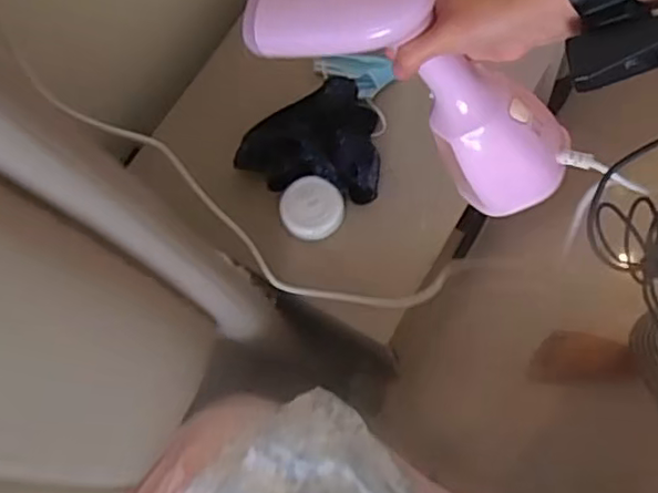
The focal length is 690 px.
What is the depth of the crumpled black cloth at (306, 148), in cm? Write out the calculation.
Endpoints: (233, 159), (380, 159)
Actual size ≈ 17.4 cm
Apparent size = 380 - 233 = 147 px
Depth = focal length * actual size / apparent size = 690 * 17.4 / 147 = 81.7 cm
